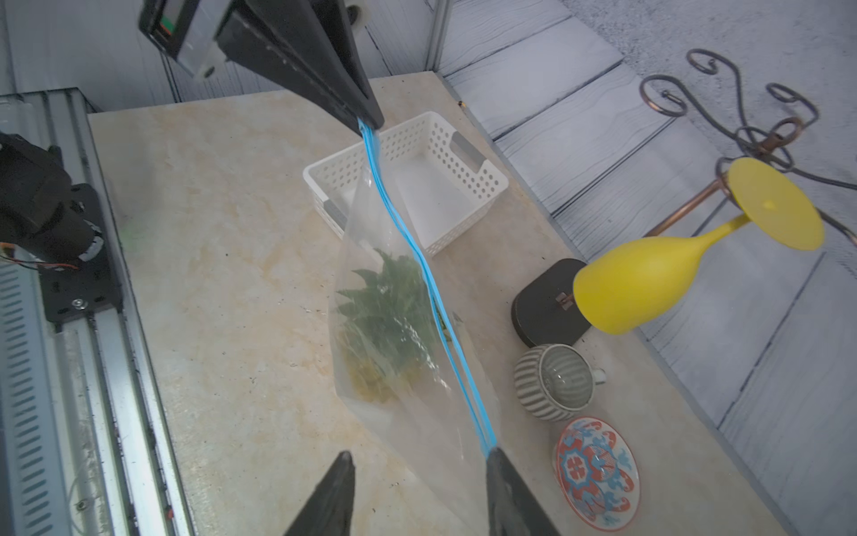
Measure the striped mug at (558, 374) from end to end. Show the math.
Real size ≈ 10.1 cm
Edge pixels: (531, 412), (576, 351)
Apparent size = sqrt((576 - 531)^2 + (412 - 351)^2) = 76 px
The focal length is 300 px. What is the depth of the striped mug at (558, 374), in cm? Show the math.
Depth = focal length * real size / apparent size = 300 * 10.1 / 76 = 39.9 cm
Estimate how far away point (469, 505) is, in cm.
37.3
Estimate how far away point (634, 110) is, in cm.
48.7
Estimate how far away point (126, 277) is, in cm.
39.9
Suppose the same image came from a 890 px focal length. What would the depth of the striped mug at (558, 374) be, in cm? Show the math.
Depth = focal length * real size / apparent size = 890 * 10.1 / 76 = 118.3 cm
